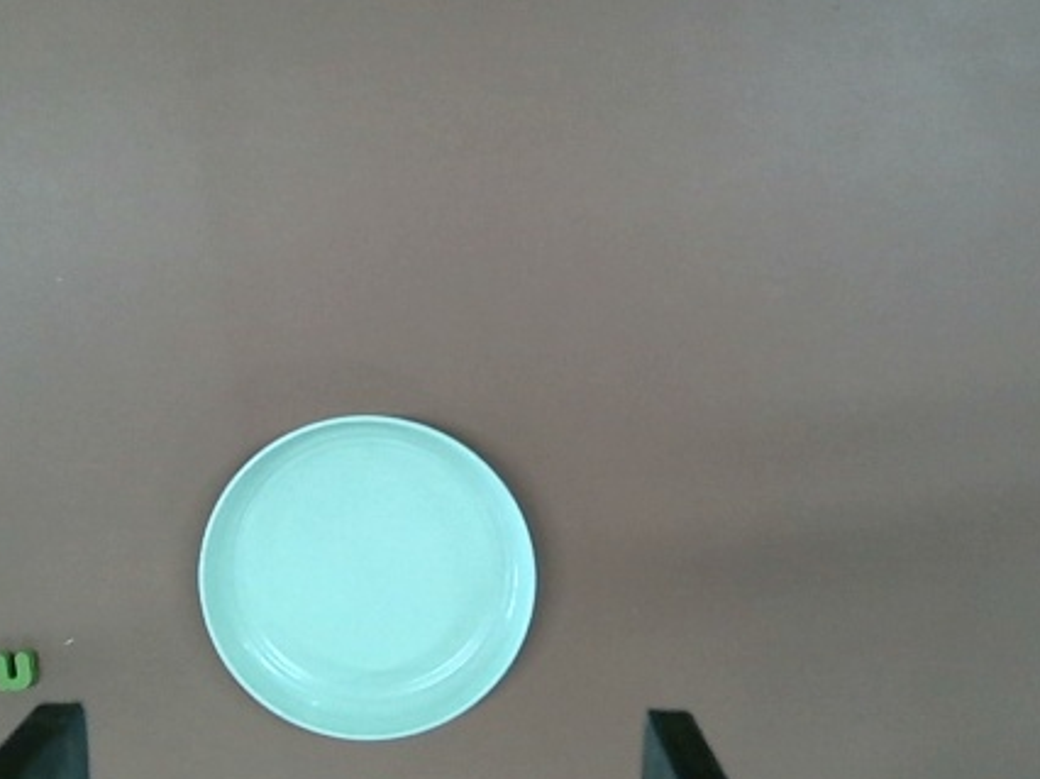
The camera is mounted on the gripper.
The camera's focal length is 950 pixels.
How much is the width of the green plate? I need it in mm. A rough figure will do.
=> 199 millimetres.
